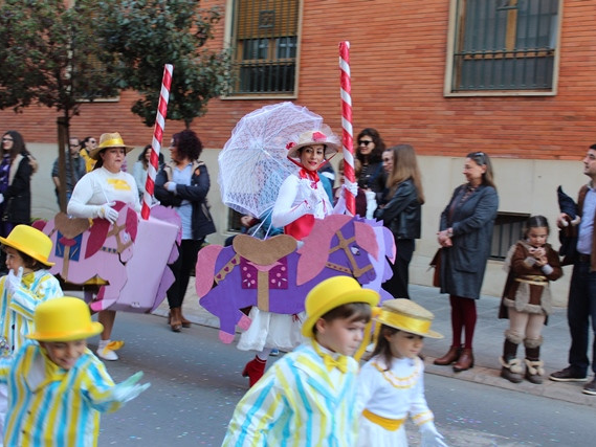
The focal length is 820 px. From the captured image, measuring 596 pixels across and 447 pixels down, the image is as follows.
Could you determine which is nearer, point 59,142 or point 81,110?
point 59,142

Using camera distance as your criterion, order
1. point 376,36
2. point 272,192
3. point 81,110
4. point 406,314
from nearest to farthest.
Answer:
point 406,314, point 272,192, point 376,36, point 81,110

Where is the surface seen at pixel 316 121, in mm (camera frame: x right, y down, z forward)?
(147, -794, 6411)

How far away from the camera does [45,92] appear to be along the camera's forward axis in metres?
12.9

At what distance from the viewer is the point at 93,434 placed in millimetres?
3299

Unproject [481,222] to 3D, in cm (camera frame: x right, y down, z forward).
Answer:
(159, -1, 714)

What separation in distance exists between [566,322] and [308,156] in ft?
16.3

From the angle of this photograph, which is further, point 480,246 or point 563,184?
point 563,184

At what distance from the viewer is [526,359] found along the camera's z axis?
6.94m

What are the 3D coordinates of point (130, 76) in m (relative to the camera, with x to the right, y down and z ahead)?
(-2.34, -2.05, 11.44)

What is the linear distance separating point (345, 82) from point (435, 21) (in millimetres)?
6083

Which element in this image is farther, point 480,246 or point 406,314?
point 480,246

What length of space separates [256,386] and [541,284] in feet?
14.5

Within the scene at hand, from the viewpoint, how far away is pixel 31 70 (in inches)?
495

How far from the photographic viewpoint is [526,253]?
6.92 meters

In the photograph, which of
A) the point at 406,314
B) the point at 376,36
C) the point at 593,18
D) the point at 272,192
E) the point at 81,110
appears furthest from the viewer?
the point at 81,110

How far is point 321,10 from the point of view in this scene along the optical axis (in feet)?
42.3

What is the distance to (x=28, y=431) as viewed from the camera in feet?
10.7

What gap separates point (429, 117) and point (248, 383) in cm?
627

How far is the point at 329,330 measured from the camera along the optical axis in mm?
3030

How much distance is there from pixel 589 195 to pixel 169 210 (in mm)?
3512

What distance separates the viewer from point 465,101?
11.4m

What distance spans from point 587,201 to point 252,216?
2780mm
